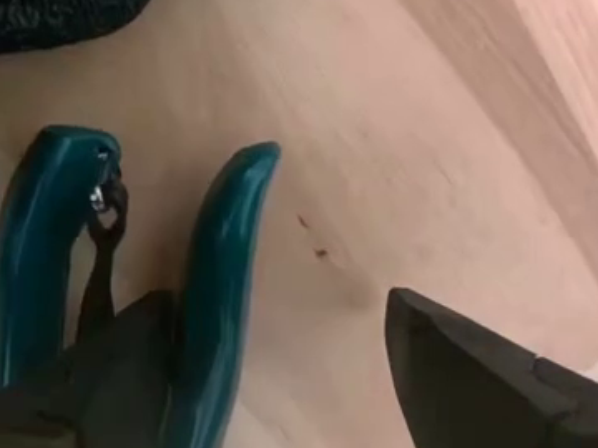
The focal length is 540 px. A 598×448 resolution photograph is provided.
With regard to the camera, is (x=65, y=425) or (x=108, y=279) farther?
(x=108, y=279)

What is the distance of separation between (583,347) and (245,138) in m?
0.096

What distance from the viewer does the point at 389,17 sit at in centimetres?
10.2

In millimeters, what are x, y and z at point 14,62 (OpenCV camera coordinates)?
(-50, -28, 88)

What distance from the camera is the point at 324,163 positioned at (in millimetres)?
107

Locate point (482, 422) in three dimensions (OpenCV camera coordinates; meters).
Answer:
(0.025, 0.027, 0.077)

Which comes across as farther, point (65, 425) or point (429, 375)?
point (429, 375)

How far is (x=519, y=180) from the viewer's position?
11.9cm

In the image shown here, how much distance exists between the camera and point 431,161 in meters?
0.113

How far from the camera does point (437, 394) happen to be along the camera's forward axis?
8.9 cm

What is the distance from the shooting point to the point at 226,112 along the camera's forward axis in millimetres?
99

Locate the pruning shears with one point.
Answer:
[215, 284]

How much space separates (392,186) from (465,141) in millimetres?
17

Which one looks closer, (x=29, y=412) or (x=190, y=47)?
(x=29, y=412)

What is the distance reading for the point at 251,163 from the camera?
9.7 centimetres

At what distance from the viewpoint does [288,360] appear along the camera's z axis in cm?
11.7

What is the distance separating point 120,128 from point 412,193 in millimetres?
60

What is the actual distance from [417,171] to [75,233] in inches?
2.68
